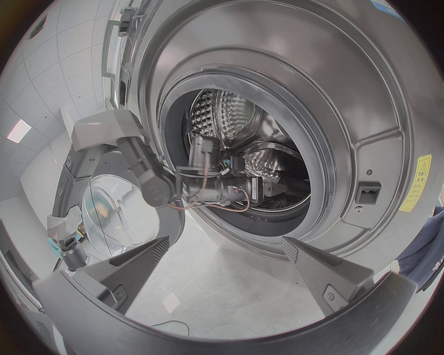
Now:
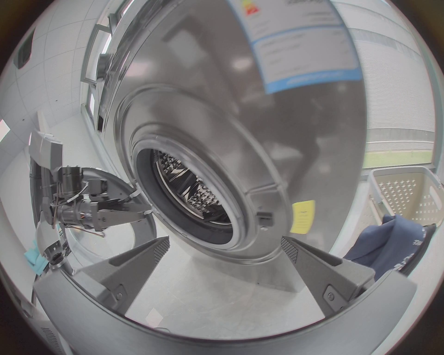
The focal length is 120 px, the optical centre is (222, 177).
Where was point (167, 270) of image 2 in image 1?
[192, 259]
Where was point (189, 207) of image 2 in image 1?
hidden
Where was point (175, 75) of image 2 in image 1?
out of view
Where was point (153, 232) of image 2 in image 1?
[182, 218]
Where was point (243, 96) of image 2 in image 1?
out of view
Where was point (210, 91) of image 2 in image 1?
out of view
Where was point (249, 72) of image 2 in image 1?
out of view
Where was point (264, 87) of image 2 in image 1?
out of view
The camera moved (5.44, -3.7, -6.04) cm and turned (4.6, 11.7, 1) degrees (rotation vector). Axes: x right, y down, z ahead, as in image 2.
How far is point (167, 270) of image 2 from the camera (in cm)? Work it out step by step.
Match in image 1: (192, 259)
Lens distortion: too large to triangulate
Depth ≈ 56.9 cm
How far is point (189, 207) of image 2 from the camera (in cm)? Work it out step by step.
Match in image 1: hidden, so can't triangulate
Depth ≈ 42.9 cm
